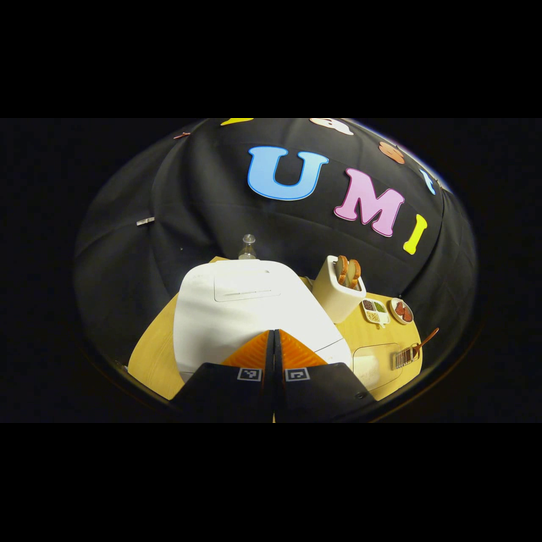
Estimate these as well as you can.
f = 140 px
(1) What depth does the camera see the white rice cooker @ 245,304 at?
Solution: 20.2cm.
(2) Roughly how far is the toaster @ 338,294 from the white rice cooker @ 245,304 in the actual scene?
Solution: 24.9cm.
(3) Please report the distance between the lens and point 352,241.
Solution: 53.3cm.
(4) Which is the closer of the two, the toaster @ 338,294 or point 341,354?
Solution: Point 341,354.
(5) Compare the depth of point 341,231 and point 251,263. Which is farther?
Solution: Point 341,231.
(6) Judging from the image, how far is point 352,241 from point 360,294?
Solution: 35.3cm.
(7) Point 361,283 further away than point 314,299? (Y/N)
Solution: Y.
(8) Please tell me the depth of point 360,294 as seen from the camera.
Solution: 30.3cm.
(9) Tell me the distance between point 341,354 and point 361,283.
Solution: 29.1cm.
